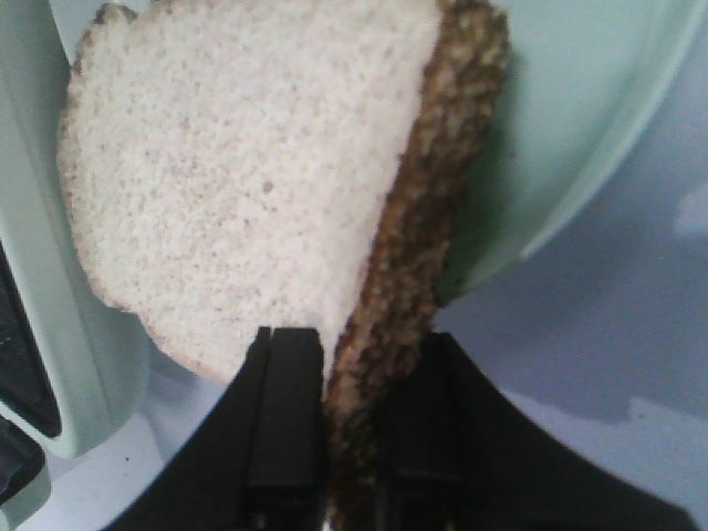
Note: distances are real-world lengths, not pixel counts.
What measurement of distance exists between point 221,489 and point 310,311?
5.1cm

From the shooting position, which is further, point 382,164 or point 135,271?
point 135,271

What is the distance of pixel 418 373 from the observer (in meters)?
0.097

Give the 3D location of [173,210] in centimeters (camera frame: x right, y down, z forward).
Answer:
(-4.7, -0.8, 14.0)

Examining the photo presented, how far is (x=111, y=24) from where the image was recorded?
0.139m

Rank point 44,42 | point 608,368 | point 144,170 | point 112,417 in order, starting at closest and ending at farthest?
point 608,368
point 144,170
point 44,42
point 112,417

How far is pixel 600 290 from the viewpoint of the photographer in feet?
0.356

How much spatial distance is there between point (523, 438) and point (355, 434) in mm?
28

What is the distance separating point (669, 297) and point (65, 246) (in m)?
0.174

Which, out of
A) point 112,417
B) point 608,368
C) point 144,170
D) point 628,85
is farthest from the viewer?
point 112,417

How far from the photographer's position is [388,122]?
9.8 centimetres

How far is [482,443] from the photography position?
7.8cm

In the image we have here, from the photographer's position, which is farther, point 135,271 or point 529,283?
point 135,271

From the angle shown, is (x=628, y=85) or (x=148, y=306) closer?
(x=628, y=85)

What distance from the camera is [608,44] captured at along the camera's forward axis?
91 millimetres

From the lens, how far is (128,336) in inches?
8.03

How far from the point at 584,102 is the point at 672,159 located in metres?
0.017

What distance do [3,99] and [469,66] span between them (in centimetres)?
14.9

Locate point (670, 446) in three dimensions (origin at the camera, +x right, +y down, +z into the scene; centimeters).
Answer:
(6.3, 4.1, 10.9)

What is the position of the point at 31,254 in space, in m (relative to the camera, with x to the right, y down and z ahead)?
(-0.103, 0.004, 0.175)

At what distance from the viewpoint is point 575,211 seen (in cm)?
10.6

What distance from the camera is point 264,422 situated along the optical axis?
0.085m
